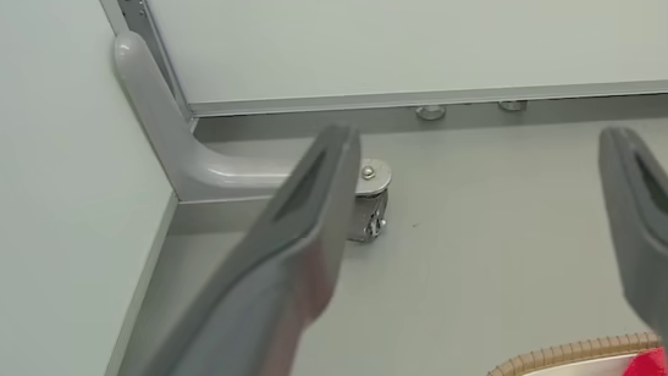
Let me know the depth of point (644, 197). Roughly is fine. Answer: 8 centimeters.
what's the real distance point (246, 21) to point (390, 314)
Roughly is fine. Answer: 33 centimeters.
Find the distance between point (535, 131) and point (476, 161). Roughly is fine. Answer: 10 centimeters.
